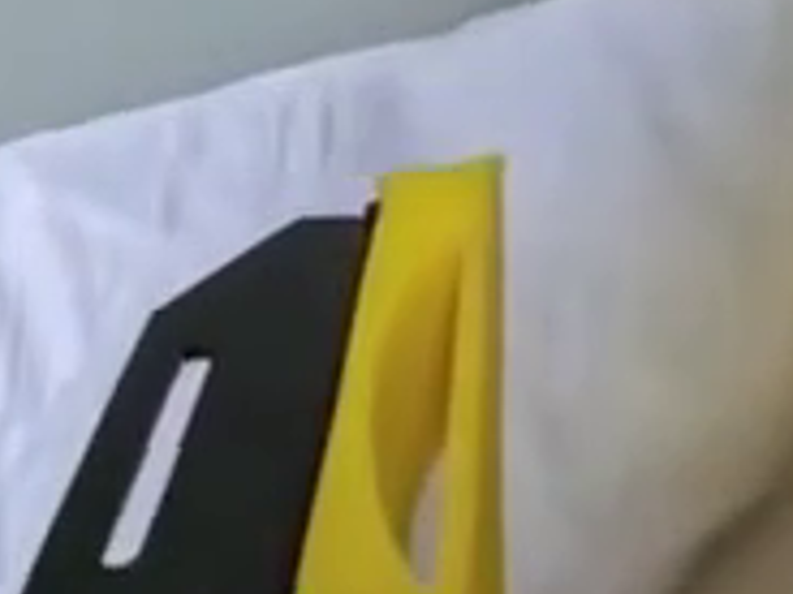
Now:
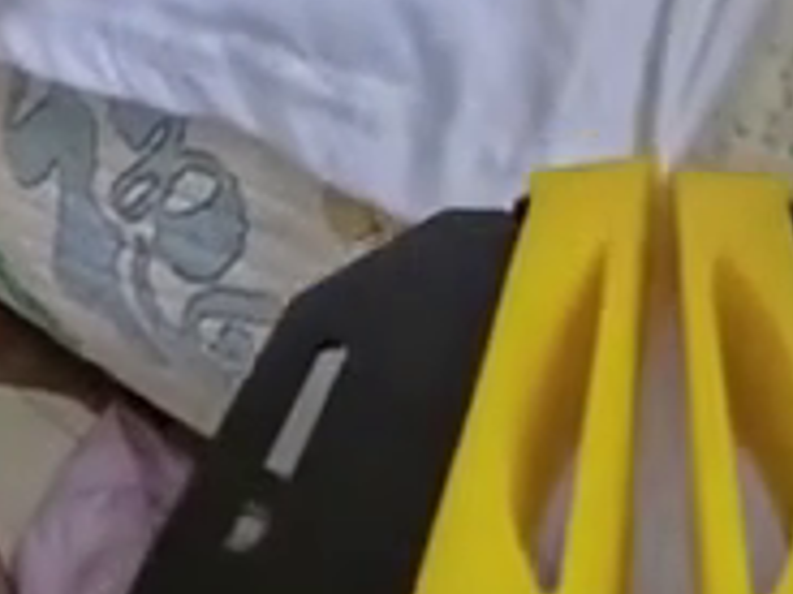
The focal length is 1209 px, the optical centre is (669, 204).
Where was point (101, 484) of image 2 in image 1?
out of view
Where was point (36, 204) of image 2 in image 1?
out of view
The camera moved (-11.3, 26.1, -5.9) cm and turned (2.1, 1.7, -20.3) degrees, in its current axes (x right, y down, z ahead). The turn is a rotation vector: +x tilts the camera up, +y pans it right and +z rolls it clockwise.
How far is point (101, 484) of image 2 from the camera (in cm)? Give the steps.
In image 1: out of view, so can't triangulate
Depth by eye: about 61.8 cm
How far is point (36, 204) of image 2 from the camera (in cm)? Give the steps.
In image 1: out of view, so can't triangulate
Depth by eye: about 37.5 cm
